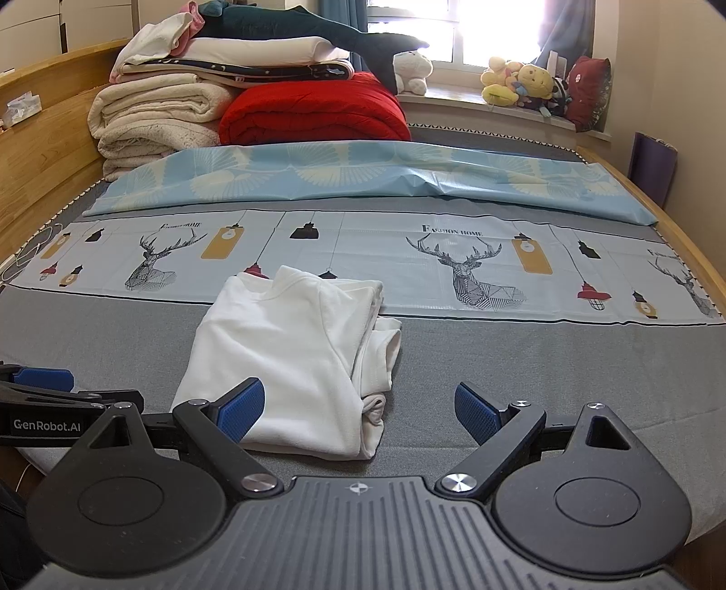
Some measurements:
closer one (pixel (269, 228), pixel (133, 364)): Pixel (133, 364)
the white garment near (290, 358) depth: 14.6 inches
foreground pick, pixel (183, 225) vs pixel (597, 143): Pixel (183, 225)
shallower of pixel (429, 227) and pixel (415, 444): Pixel (415, 444)
depth at pixel (621, 273): 22.0 inches
pixel (415, 444)–pixel (133, 364) distance: 15.9 inches
